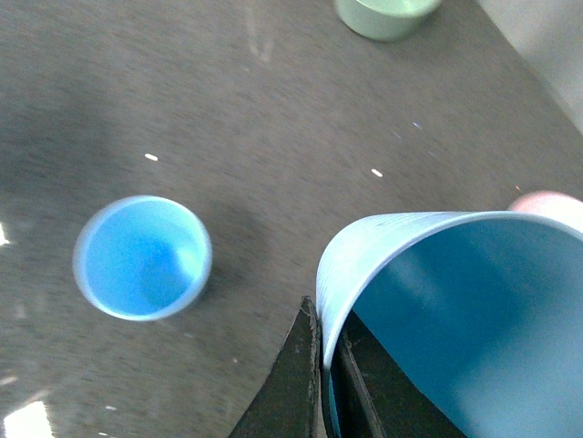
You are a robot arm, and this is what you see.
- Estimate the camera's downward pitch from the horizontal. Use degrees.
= 68
